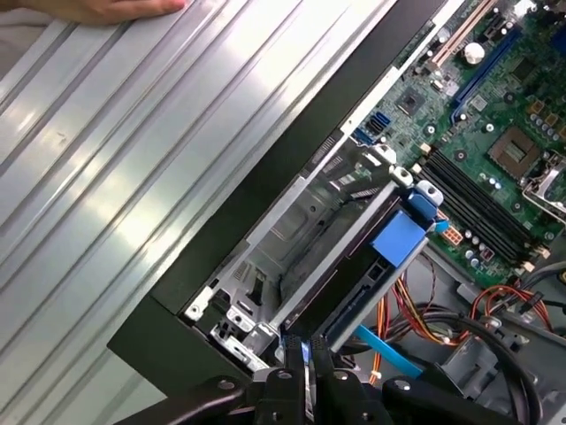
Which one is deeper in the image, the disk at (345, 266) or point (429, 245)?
Point (429, 245)
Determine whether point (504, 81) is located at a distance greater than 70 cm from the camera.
No
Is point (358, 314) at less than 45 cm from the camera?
Yes
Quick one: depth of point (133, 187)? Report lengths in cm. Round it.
About 35 cm
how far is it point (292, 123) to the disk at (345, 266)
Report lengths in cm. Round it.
About 9 cm
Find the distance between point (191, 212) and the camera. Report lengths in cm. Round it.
About 35 cm
